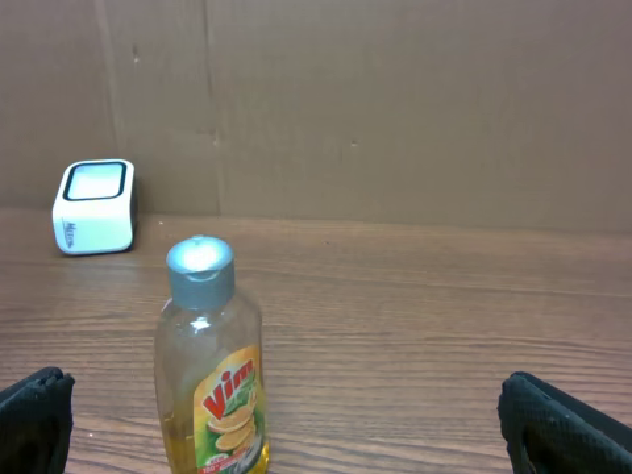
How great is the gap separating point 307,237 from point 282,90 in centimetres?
19.8

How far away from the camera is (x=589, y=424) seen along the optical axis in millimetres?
71

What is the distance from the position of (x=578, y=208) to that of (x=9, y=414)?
2.255 feet

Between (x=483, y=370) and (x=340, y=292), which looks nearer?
(x=483, y=370)

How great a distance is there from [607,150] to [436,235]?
0.244 metres

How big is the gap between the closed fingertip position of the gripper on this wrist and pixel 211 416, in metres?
0.141

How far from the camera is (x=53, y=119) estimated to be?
0.594 meters

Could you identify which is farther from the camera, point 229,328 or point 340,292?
point 340,292

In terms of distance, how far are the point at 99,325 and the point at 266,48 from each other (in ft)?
1.253

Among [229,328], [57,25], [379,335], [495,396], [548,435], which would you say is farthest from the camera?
[57,25]

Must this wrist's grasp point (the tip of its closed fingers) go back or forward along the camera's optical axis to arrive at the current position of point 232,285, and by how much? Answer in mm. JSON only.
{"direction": "forward", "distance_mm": 110}

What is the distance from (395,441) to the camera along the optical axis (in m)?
0.297

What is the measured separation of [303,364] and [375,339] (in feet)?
0.244

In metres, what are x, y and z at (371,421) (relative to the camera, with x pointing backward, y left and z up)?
(-0.312, -0.040, -0.134)

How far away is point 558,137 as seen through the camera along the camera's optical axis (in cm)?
56.8

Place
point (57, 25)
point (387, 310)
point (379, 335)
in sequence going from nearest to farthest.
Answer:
point (379, 335), point (387, 310), point (57, 25)

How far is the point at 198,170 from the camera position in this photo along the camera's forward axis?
2.020ft

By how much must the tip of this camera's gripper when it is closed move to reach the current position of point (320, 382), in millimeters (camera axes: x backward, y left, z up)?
(-250, -8, -83)

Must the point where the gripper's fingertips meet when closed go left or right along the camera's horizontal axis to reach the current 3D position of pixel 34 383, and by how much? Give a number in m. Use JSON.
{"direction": "left", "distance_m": 0.048}

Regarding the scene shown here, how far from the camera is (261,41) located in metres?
0.534

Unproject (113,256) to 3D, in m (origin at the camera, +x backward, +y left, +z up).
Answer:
(-0.521, 0.252, -0.024)

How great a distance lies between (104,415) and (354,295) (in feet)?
0.848

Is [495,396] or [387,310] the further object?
[387,310]

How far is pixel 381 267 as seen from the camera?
514 mm

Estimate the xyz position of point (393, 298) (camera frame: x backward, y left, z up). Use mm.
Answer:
(-457, -81, -65)

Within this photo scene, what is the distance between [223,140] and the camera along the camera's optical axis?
594mm

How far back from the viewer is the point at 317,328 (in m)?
0.406
